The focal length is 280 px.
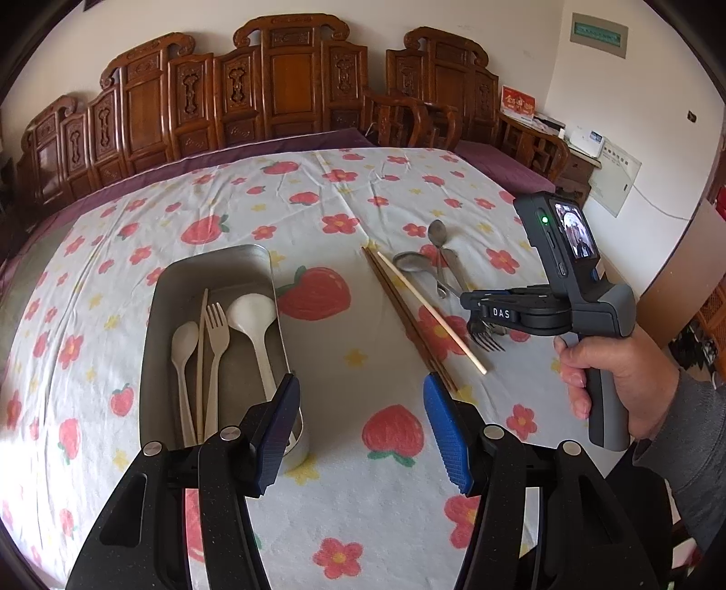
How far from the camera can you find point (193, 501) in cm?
14.9

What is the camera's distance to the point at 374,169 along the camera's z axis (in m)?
0.535

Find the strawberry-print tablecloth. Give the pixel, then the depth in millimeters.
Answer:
(345, 218), 400 millimeters

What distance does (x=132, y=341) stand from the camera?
0.233 m

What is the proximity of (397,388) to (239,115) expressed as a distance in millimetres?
1273

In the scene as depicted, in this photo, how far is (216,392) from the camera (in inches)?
8.08

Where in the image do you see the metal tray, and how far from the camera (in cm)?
[156, 317], 20.6 cm

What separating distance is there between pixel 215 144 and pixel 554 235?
1.314 metres

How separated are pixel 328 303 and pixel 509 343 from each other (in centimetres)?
20.1

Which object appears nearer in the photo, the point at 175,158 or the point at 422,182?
the point at 422,182

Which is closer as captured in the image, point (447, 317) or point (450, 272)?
point (447, 317)

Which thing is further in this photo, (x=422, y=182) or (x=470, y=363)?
(x=422, y=182)

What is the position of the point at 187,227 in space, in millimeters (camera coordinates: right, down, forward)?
(-282, -132, 372)

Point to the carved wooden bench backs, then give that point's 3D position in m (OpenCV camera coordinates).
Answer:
[291, 85], at (-0.313, -0.982, 0.907)

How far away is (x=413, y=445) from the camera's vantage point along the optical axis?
201 mm

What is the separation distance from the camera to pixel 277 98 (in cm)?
92.6

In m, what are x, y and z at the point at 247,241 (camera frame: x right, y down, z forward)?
(-0.157, -0.092, 0.350)

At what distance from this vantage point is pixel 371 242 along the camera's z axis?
36.4 centimetres

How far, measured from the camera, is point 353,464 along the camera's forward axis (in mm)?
189

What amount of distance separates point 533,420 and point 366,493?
168 mm
